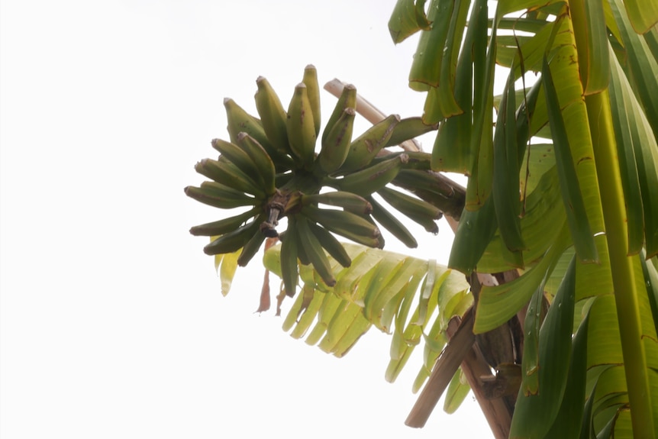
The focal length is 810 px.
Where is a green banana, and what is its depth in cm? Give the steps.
Position in the image: (301, 127)
Edges: (298, 83), (304, 167)
Span in pixels = sqrt((304 - 298)^2 + (167 - 83)^2) = 84 px
True span: about 15.3 cm
Distance from the camera = focal length * true span / span in pixels = 810 * 15.3 / 84 = 147.5 cm
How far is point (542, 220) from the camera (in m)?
1.316
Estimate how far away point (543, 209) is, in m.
1.318
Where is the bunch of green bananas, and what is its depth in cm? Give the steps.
Position in the image: (306, 178)
Edges: (185, 189), (427, 166)
Span in pixels = sqrt((427 - 185)^2 + (189 - 166)^2) = 243 px
True span: about 45.0 cm
Distance from the camera = focal length * true span / span in pixels = 810 * 45.0 / 243 = 150.0 cm
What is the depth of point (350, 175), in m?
1.508
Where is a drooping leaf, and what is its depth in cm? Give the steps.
Position in the image: (568, 174)
Edges: (545, 58), (588, 261)
Span in pixels = sqrt((588 - 545)^2 + (261 - 58)^2) = 208 px
True span: about 29.1 cm
Distance from the camera = focal length * true span / span in pixels = 810 * 29.1 / 208 = 113.3 cm
